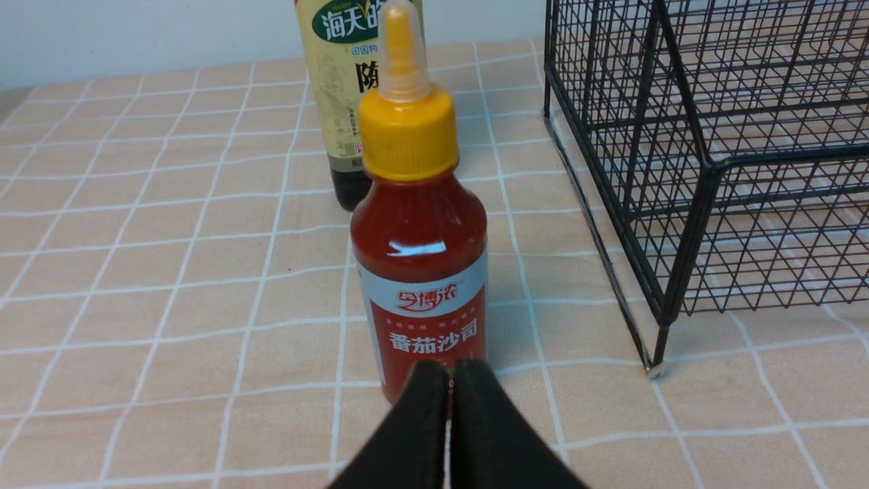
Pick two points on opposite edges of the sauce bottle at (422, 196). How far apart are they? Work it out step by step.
Actual size ≈ 3.9 cm
Edges: (354, 211), (465, 188)
Apparent size = √((465 - 354)² + (211 - 188)²) = 113 px
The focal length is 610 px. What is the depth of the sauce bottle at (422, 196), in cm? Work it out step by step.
Depth = focal length · actual size / apparent size = 610 · 3.9 / 113 = 21.1 cm
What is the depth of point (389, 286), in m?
0.21
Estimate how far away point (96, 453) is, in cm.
26.5
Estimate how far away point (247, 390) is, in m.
0.29
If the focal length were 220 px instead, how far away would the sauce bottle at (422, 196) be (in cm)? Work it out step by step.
Depth = focal length · actual size / apparent size = 220 · 3.9 / 113 = 7.6 cm
